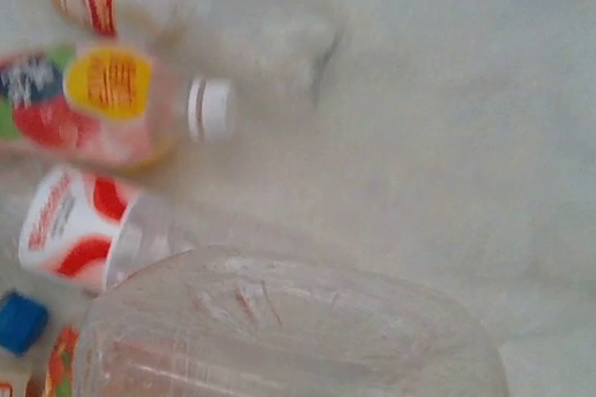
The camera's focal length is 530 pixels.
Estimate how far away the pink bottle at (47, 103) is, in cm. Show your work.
Physical size ≈ 5.3 cm
Opposite edges: (47, 49), (47, 156)
Size in pixels = 156 − 49 = 107 px
Depth = focal length × physical size ÷ size in pixels = 530 × 5.3 ÷ 107 = 26.3 cm
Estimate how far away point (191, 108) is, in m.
0.264
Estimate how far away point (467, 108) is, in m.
0.296
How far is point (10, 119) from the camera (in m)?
0.269
